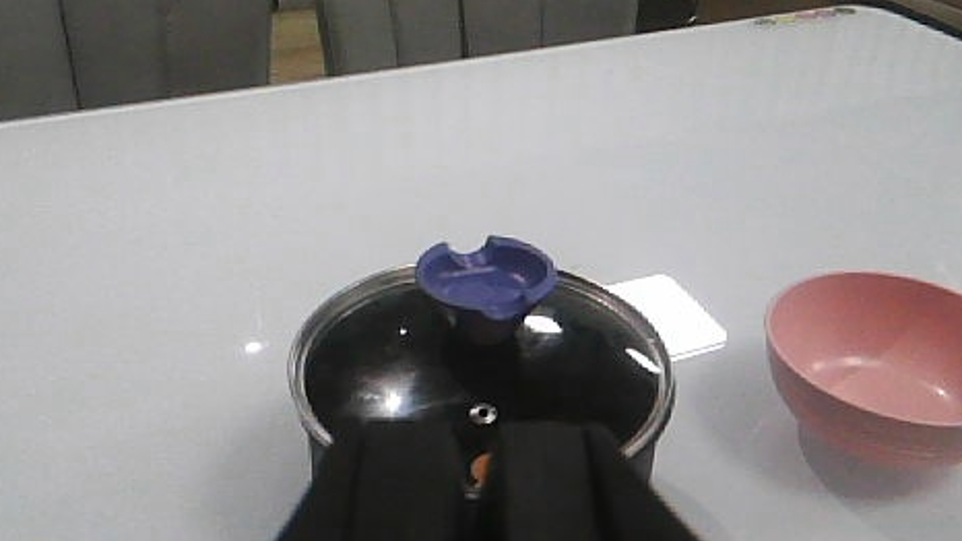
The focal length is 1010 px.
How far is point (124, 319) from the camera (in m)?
0.644
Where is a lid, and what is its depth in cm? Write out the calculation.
Position in the image: (382, 349)
Edge pixels: (292, 355), (669, 365)
Size in pixels = √((669 − 292)² + (365 − 355)²) = 377 px
Actual size ≈ 17.4 cm
Depth = focal length × actual size / size in pixels = 1010 × 17.4 / 377 = 46.6 cm
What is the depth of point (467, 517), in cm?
9.9
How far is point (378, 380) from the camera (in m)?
0.453
